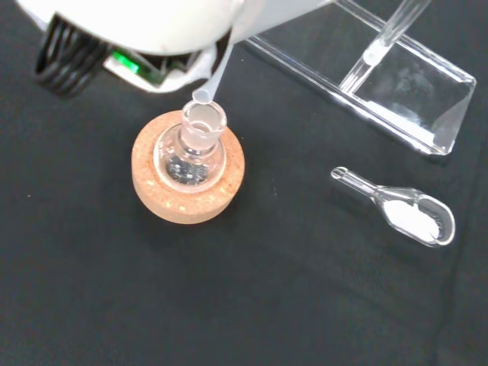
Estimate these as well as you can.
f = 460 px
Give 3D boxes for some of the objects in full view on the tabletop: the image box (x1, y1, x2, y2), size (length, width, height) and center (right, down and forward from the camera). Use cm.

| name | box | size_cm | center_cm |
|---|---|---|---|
| glass scoop with powder | [331, 167, 455, 247] | [10.7, 3.1, 2.2] | [11.9, 1.8, 37.2] |

